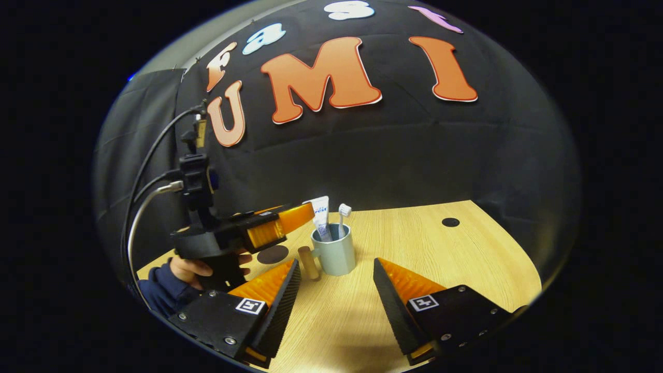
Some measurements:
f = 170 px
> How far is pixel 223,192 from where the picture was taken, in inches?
32.4 in
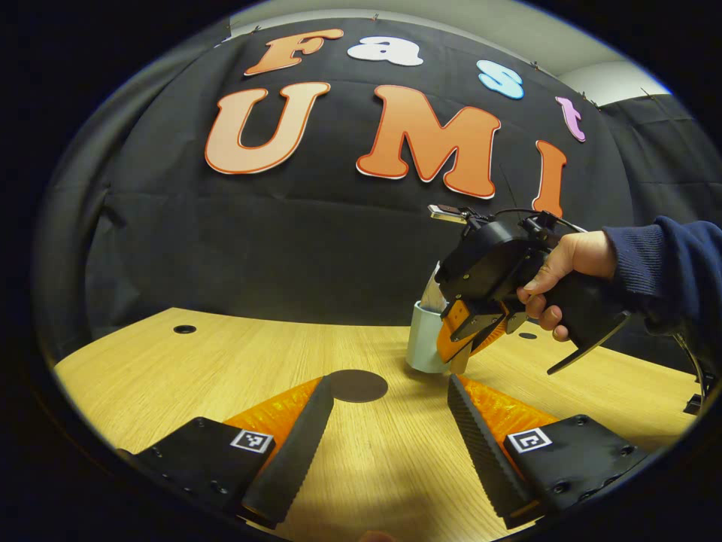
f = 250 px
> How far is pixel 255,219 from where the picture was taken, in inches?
20.2 in
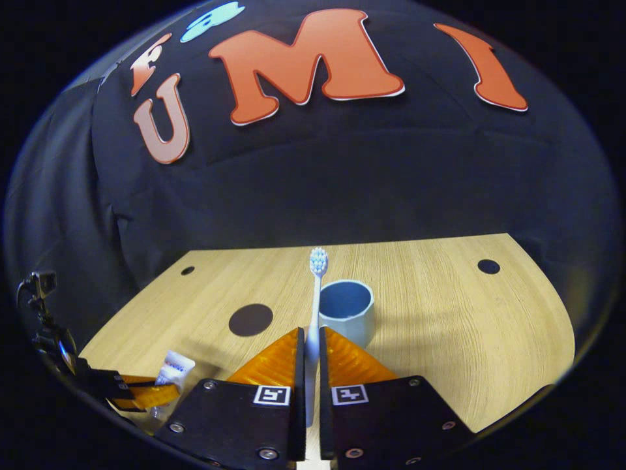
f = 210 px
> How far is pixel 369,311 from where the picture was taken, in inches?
9.2 in
